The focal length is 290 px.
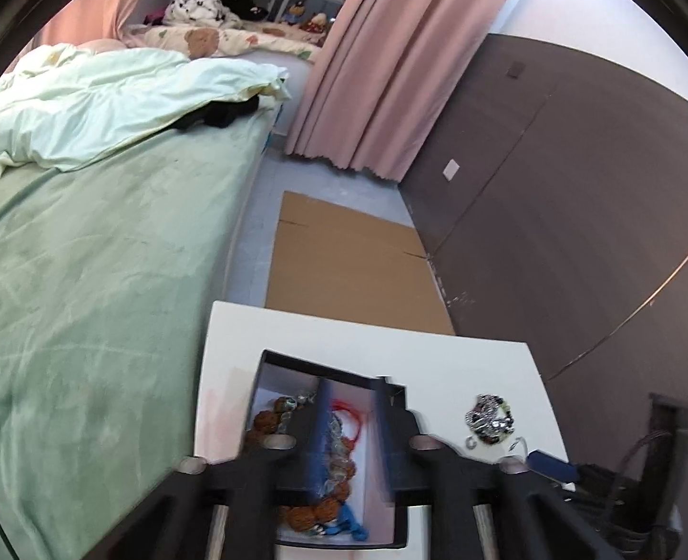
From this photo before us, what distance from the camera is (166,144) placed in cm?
41.4

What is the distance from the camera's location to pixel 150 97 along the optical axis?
1.365ft

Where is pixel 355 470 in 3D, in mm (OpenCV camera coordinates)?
(8, 134, 177)

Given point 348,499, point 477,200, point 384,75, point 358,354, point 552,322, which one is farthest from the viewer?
point 384,75

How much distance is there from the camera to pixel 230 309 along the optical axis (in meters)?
0.253

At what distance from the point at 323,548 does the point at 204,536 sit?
105mm

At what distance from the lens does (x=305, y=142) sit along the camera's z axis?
143.6 centimetres

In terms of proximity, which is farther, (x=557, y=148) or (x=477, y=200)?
(x=477, y=200)

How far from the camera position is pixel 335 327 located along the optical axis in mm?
288

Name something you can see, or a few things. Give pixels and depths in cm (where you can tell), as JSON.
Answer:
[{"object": "black box", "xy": [329, 372]}, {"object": "blurred grey bead bracelet", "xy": [336, 432]}, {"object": "green bed", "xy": [86, 265]}, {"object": "dark panelled wall", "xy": [586, 217], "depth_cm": 59.9}]

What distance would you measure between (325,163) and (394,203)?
1.526ft

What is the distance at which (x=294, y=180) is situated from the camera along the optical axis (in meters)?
1.375

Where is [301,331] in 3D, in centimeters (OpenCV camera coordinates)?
(-4.0, 4.7, 26.8)

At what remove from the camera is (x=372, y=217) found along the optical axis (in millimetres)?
1384

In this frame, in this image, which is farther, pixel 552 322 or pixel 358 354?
pixel 552 322

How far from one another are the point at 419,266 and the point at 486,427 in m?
1.028

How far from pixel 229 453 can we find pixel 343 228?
111.2 centimetres

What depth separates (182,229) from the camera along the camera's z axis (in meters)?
0.300
